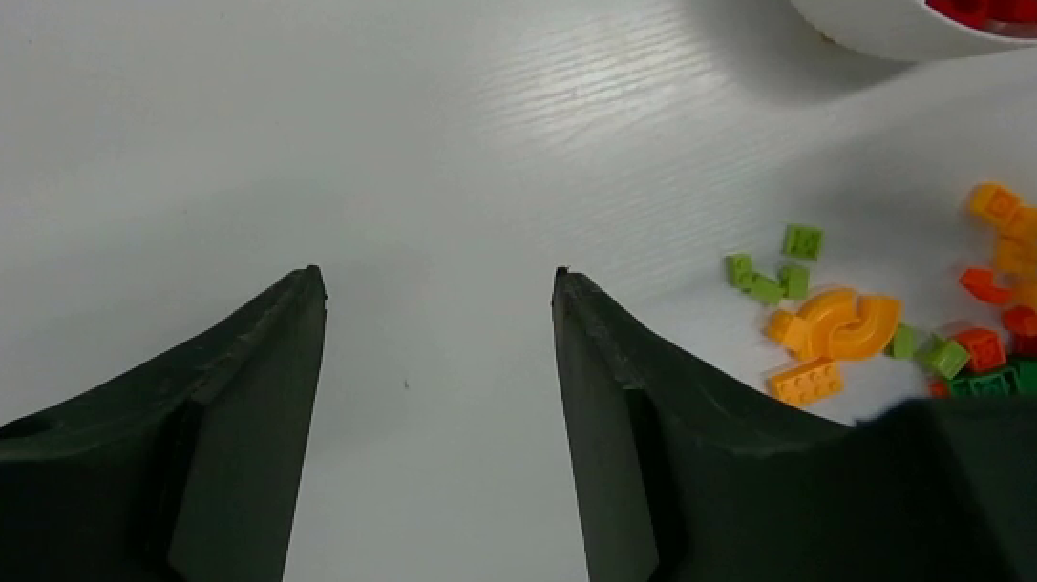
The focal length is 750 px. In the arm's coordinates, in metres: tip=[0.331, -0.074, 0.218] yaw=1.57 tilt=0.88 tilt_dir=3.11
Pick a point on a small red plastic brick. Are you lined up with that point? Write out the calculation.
Small red plastic brick: at (982, 344)
Going straight down, the gripper lands at: (436, 237)
Offset right in the image ≈ 0.268 m
Offset up in the image ≈ -0.057 m
Image right, in the arm's axes = (cos(yaw), sin(yaw)) = (cos(1.57), sin(1.57)) = (0.001, 1.000)
Image up, in the arm's axes = (-sin(yaw), cos(yaw)) = (-1.000, 0.001)
Move = offset right * image right + offset up * image up = 0.268 * (0.001, 1.000) + (-0.057) * (-1.000, 0.001) = (0.057, 0.268) m
Goal = tip + move = (0.331, -0.074) + (0.057, 0.268) = (0.388, 0.194) m
Length of the move = sqrt(0.057^2 + 0.268^2) = 0.274 m
Lined up (within 0.02 m)? 0.274 >= 0.02, so no
